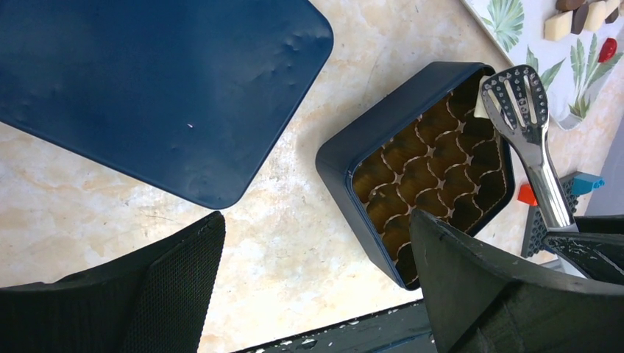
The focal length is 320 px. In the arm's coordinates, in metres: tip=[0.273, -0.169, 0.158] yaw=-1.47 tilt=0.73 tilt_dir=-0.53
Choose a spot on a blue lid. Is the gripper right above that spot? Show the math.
Blue lid: at (147, 88)
Going straight down, the gripper lands at: (241, 157)
Error right in the image ~ -0.062 m
Error up in the image ~ 0.056 m
Image right, in the arm's axes = (cos(yaw), sin(yaw)) = (cos(-1.47), sin(-1.47)) = (0.101, -0.995)
Image up, in the arm's axes = (-sin(yaw), cos(yaw)) = (0.995, 0.101)
Move = error right * image right + error up * image up = -0.062 * (0.101, -0.995) + 0.056 * (0.995, 0.101) = (0.049, 0.067) m
New position = tip + move = (0.273, -0.169) + (0.049, 0.067) = (0.322, -0.102) m
Length of the move = sqrt(0.049**2 + 0.067**2) = 0.083 m
Lined up (within 0.02 m)? 0.083 >= 0.02, so no
